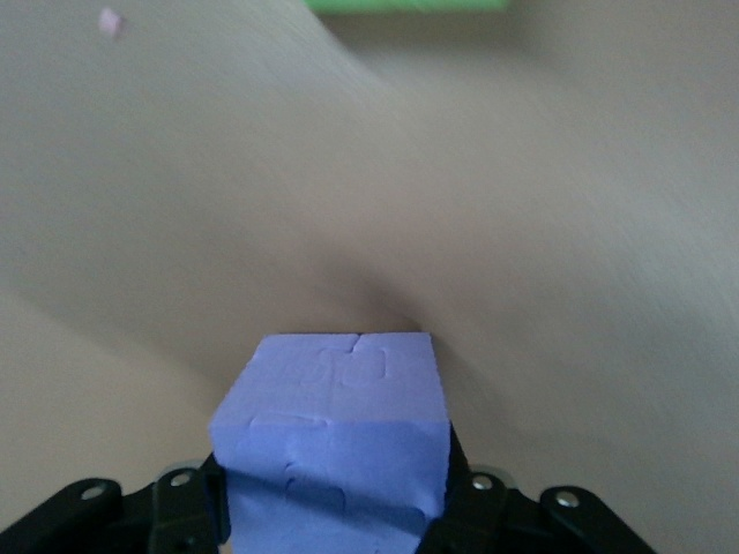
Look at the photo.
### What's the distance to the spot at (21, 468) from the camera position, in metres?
0.217 m

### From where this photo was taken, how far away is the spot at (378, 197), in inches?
6.3 in

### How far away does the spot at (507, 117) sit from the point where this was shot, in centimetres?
14.7 cm

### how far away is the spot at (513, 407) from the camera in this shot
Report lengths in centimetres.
17.5 cm

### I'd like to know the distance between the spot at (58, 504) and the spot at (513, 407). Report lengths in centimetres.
14.6 cm

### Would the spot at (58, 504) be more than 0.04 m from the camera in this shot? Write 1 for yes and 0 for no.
1

